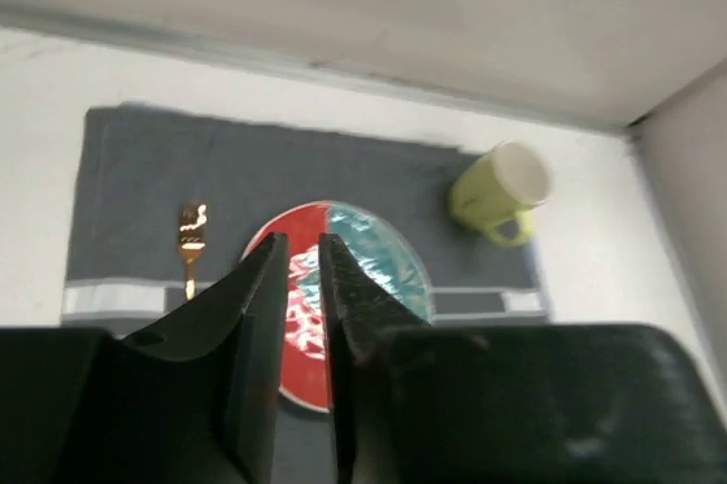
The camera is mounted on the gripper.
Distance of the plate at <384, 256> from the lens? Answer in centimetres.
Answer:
57.0
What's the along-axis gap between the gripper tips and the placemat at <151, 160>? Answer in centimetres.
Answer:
27.4
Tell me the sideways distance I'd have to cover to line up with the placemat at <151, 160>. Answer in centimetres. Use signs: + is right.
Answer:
-17.0
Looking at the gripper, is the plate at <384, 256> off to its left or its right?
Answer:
right
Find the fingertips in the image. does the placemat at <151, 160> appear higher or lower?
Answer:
higher
